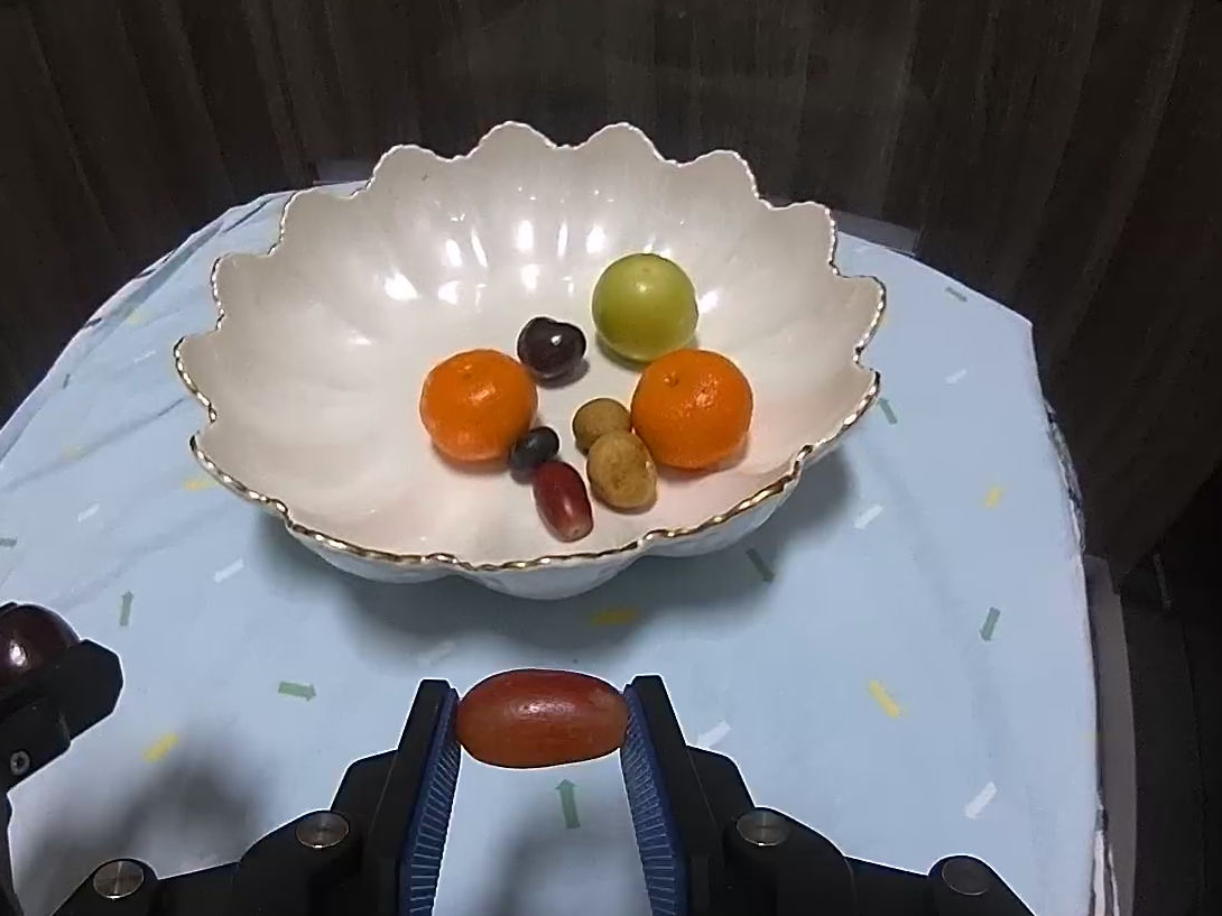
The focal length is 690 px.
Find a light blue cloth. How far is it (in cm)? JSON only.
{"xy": [892, 678], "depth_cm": 21.1}
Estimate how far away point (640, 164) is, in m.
0.333
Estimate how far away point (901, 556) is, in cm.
24.0
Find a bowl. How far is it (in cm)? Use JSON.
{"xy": [437, 259], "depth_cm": 35.1}
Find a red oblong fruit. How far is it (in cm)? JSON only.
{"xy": [530, 714], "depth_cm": 11.2}
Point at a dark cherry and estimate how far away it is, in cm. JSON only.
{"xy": [549, 350], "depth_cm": 29.1}
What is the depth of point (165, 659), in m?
0.236
